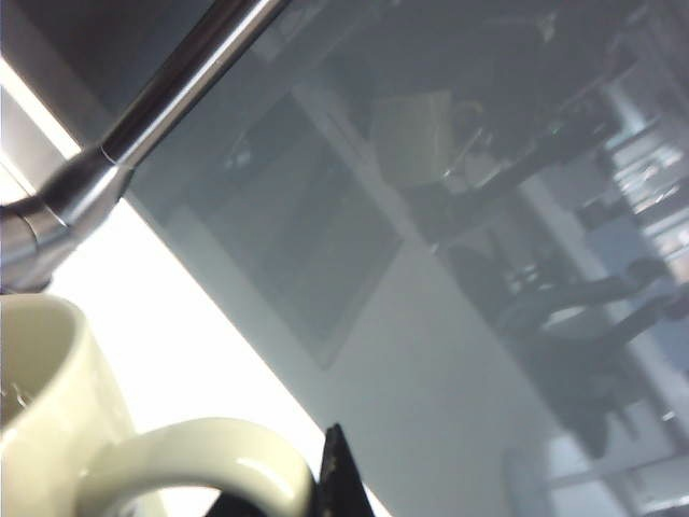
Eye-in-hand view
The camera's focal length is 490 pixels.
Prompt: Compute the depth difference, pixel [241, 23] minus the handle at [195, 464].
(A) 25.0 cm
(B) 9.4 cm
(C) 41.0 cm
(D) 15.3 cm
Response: (D) 15.3 cm

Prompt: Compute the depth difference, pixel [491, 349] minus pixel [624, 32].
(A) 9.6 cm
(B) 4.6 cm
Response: (A) 9.6 cm

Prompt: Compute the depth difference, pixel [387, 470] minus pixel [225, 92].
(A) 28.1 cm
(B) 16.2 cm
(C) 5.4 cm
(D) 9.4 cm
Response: (D) 9.4 cm

